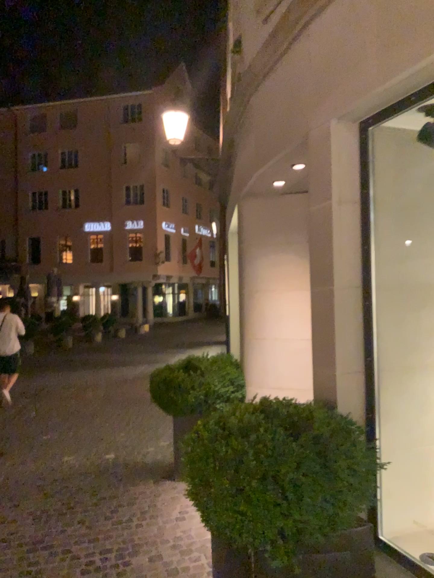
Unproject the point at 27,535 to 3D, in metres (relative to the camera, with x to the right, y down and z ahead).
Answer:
(-1.38, 1.84, 3.54)

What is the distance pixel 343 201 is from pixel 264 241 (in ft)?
6.35

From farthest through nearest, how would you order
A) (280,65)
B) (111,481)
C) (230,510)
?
(111,481), (280,65), (230,510)

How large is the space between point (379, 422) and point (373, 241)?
1025 mm

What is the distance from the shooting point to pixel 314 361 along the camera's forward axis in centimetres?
259

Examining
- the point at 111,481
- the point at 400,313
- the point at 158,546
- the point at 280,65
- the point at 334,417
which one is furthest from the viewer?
the point at 111,481

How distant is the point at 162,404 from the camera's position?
4.61 m

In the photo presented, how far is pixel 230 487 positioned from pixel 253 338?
99.5 inches

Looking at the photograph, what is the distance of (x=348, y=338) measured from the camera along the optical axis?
2.64 metres

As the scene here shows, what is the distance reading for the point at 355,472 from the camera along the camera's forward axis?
2.16m

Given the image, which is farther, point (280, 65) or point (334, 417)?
point (280, 65)

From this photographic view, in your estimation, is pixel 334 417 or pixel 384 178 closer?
pixel 334 417

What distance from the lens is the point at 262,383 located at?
4547 mm

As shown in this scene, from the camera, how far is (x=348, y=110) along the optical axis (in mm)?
2459

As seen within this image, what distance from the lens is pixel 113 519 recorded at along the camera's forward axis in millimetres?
3764

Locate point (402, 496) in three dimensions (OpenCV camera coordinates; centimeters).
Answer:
(106, 122, 275)

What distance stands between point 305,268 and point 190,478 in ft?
8.90

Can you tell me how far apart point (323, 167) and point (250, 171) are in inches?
48.0

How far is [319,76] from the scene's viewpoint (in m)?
2.66

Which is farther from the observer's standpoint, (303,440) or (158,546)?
(158,546)

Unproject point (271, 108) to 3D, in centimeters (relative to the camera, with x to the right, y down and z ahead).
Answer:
(38, -119, 330)

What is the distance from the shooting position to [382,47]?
218 cm

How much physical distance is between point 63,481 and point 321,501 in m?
3.24
